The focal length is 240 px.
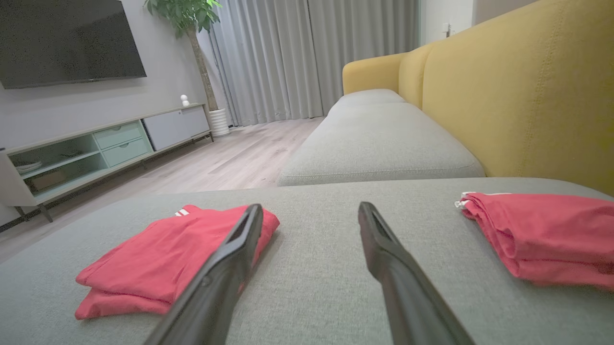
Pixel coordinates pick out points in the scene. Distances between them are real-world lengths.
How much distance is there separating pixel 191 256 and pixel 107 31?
285.2 centimetres

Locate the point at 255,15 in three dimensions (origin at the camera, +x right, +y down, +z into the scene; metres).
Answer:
(-0.728, -2.483, 3.269)

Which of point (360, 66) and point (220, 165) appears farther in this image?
point (360, 66)

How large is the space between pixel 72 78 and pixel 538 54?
106.19 inches

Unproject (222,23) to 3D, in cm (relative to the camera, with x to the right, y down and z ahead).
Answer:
(-124.3, -248.0, 341.9)

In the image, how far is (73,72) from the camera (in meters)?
1.75

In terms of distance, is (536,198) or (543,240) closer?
(543,240)

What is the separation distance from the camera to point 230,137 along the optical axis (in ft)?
10.36

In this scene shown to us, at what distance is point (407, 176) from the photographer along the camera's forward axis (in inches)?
22.60

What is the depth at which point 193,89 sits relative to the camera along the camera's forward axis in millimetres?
3206

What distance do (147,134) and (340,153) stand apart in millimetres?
2211

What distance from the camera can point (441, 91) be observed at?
987 mm

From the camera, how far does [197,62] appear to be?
308.3 cm

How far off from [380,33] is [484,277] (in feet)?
11.71

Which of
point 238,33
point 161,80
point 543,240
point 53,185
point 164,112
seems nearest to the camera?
point 543,240

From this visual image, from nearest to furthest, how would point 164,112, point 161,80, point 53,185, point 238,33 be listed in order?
point 53,185, point 164,112, point 161,80, point 238,33

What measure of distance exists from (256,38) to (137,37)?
157.2 cm

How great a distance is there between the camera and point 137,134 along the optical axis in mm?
2076

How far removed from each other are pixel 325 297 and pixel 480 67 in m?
0.74

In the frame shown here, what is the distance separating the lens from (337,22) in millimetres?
3052

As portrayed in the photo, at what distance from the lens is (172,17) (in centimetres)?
268.5

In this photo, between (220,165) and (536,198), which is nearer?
(536,198)

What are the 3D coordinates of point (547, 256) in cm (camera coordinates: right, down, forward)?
(20.0, 5.4, 18.7)
